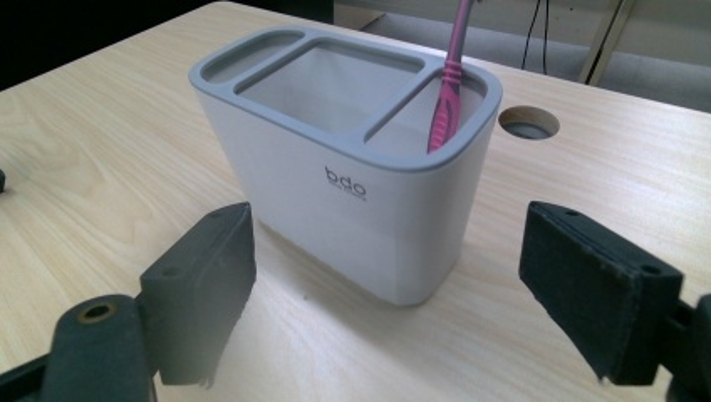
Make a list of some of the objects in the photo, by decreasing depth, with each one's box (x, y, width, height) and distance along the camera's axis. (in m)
- pink toothbrush: [428, 0, 45, 154]; 0.167 m
- white toothbrush holder: [189, 27, 312, 278]; 0.141 m

